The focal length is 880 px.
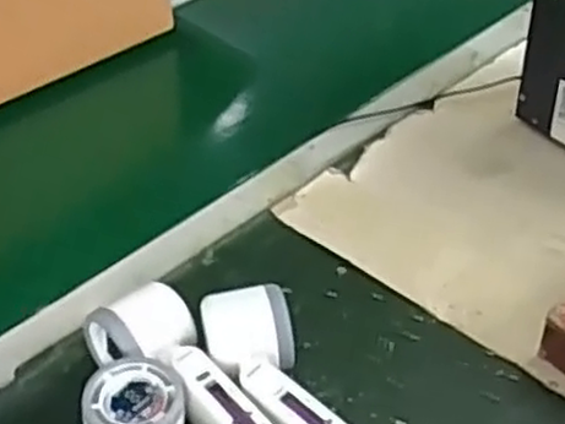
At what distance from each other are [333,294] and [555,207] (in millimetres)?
217

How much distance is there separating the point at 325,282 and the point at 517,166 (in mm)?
227

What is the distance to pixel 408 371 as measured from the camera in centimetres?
60.7

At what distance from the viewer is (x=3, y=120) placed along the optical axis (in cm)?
88.9

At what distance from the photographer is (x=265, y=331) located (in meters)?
0.58

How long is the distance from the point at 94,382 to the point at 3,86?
41.4 centimetres

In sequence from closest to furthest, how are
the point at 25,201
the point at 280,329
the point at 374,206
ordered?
the point at 280,329 < the point at 374,206 < the point at 25,201

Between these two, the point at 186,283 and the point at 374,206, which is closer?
the point at 186,283

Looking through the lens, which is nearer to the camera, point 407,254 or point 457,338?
point 457,338

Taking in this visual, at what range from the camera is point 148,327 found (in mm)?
580

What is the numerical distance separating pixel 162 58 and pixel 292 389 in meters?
0.52

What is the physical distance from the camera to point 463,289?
664mm

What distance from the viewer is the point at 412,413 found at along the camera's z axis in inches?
22.79

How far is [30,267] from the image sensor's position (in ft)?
3.08

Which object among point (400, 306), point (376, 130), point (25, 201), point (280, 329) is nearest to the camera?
point (280, 329)

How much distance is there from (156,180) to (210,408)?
503 millimetres

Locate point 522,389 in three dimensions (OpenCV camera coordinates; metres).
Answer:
(0.164, 0.121, 0.590)

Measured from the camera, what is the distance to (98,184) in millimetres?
963

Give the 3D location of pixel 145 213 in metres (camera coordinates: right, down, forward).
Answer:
(-0.154, 0.002, 1.011)

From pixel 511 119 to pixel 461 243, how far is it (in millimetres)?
175

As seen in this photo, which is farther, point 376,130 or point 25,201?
point 25,201

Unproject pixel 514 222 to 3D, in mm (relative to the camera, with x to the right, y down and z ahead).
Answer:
(194, 9, 727)

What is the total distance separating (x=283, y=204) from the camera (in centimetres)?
74.0
